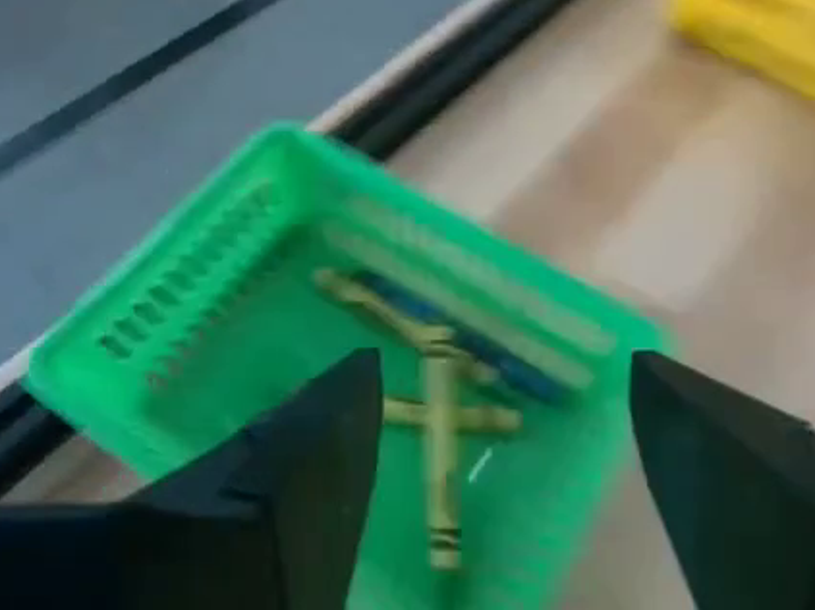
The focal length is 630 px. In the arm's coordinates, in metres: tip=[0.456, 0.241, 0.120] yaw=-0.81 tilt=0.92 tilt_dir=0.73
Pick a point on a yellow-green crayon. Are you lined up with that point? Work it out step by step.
Yellow-green crayon: pixel (487, 417)
Going straight down, the gripper lands at: (470, 514)
Offset right in the image: about 0.006 m
Offset up in the image: about 0.031 m
Image right, in the arm's axes = (cos(yaw), sin(yaw)) = (cos(-0.81), sin(-0.81)) = (0.689, -0.724)
Image up, in the arm's axes = (-sin(yaw), cos(yaw)) = (0.724, 0.689)
Move = offset right * image right + offset up * image up = 0.006 * (0.689, -0.724) + 0.031 * (0.724, 0.689) = (0.027, 0.017) m
Goal = tip + move = (0.456, 0.241) + (0.027, 0.017) = (0.483, 0.258) m
Length of the move = sqrt(0.027^2 + 0.017^2) = 0.032 m
Lined up (within 0.02 m)? 0.032 >= 0.02, so no
